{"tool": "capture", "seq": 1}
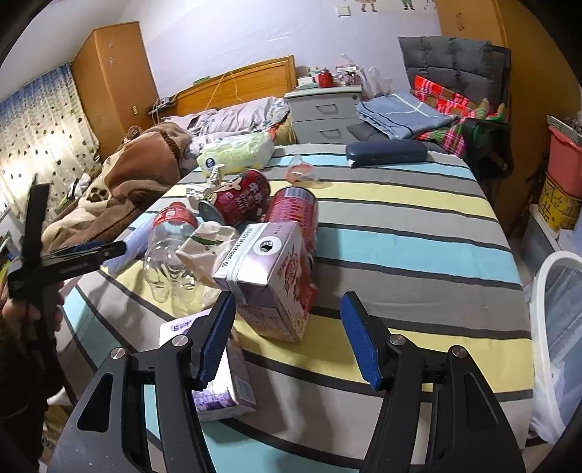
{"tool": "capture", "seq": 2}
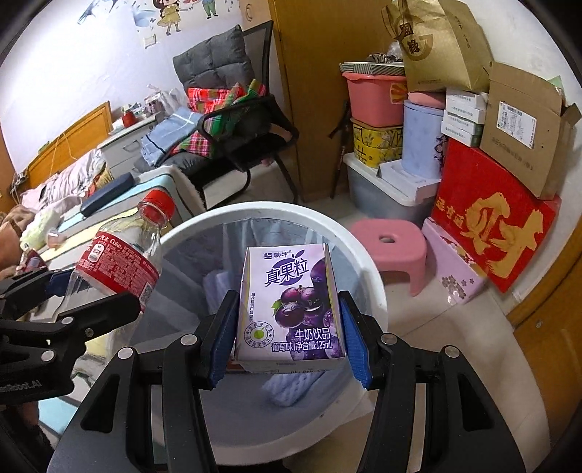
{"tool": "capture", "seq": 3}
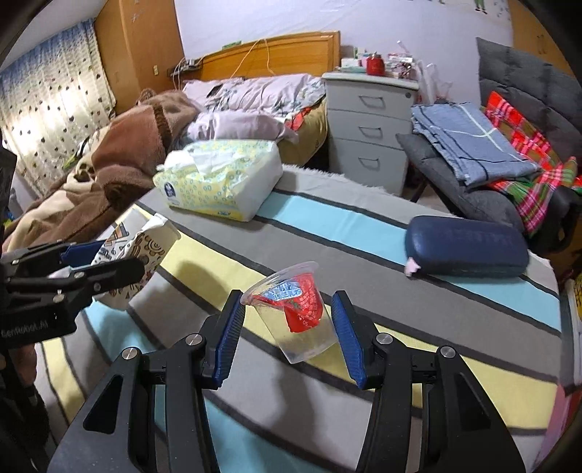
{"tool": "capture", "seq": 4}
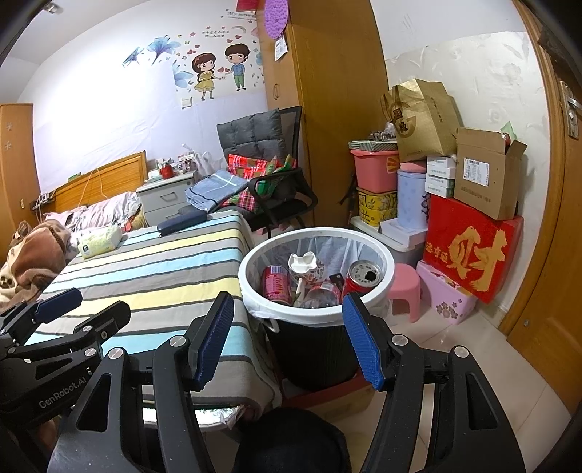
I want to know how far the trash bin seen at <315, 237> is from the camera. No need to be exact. roughly 44 cm
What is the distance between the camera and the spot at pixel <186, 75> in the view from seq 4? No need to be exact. roughly 129 cm
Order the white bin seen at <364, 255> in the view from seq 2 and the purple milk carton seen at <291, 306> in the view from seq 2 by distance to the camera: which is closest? the purple milk carton
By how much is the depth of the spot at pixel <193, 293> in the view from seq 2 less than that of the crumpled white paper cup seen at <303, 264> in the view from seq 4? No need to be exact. 11 cm
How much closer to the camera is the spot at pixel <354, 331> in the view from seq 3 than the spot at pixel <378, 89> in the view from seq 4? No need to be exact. 86 cm
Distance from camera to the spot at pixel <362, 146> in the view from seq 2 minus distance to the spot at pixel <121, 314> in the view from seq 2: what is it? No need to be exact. roughly 70 cm
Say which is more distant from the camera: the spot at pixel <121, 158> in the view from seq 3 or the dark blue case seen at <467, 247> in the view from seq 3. the spot at pixel <121, 158> in the view from seq 3
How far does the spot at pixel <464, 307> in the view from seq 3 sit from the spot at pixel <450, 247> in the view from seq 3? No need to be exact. roughly 5 cm
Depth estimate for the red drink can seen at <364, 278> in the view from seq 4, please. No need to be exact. roughly 27 cm
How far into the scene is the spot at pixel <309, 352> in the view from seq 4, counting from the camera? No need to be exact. roughly 30 cm
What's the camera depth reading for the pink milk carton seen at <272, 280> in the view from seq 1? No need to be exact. roughly 11 cm
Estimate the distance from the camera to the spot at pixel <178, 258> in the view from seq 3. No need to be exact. roughly 21 cm
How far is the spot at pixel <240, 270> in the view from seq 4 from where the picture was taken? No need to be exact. roughly 34 cm
